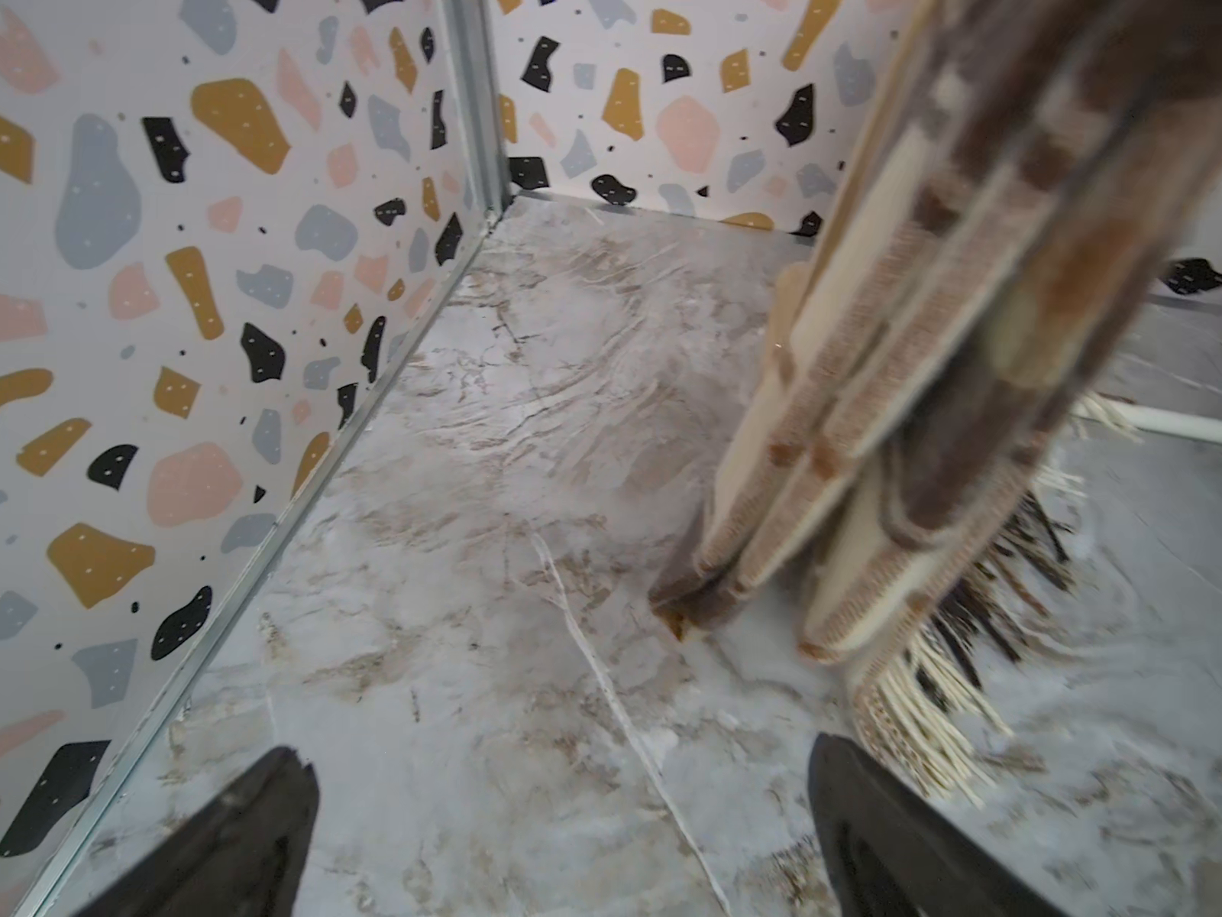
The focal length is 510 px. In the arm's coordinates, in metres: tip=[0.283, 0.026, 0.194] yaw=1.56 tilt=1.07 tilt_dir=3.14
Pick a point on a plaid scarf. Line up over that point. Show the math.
Plaid scarf: pixel (948, 318)
Spot straight below the gripper: (566, 822)
Offset right in the picture ≈ 0.084 m
Offset up in the picture ≈ 0.077 m
Picture right, in the arm's axes = (cos(yaw), sin(yaw)) = (cos(1.56), sin(1.56)) = (0.011, 1.000)
Picture up, in the arm's axes = (-sin(yaw), cos(yaw)) = (-1.000, 0.011)
Move = offset right × picture right + offset up × picture up = 0.084 × (0.011, 1.000) + 0.077 × (-1.000, 0.011) = (-0.076, 0.085) m
New position = tip + move = (0.283, 0.026) + (-0.076, 0.085) = (0.207, 0.111) m
Length of the move = √((-0.076)² + 0.085²) = 0.114 m
Lined up before moving (within 0.02 m)? 0.114 ≥ 0.02, so no
